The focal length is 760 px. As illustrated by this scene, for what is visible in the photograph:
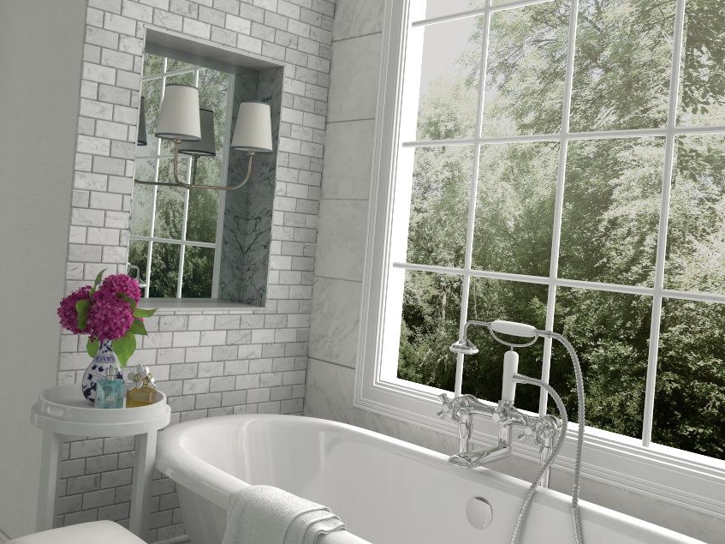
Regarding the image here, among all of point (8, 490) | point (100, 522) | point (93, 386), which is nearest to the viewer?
point (100, 522)

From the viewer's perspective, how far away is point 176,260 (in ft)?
10.8

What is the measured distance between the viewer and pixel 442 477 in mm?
2664

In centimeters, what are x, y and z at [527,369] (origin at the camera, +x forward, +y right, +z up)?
(867, 186, -110)

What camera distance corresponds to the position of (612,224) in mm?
7993

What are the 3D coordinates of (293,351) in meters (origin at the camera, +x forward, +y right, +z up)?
(3.55, -0.32, -0.37)

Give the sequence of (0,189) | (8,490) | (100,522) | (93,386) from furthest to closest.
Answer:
(0,189) → (8,490) → (93,386) → (100,522)

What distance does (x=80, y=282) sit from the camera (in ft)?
9.14

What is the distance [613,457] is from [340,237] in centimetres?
152

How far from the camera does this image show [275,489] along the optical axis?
2.12m

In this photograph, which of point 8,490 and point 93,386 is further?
point 8,490

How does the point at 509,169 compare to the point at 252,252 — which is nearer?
the point at 252,252

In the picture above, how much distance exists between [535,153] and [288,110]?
5.77m

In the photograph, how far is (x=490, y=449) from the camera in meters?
2.58

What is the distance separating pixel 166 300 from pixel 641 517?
6.60 ft

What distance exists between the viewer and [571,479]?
104 inches

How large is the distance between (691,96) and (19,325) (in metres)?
6.65

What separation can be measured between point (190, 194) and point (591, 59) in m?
6.18

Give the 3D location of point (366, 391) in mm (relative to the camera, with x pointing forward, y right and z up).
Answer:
(3333, 18, -517)

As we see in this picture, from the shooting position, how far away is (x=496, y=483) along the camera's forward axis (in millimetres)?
2520

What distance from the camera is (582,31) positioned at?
27.1ft

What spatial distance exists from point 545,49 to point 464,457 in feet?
23.3

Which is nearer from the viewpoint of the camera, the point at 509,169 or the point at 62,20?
the point at 62,20
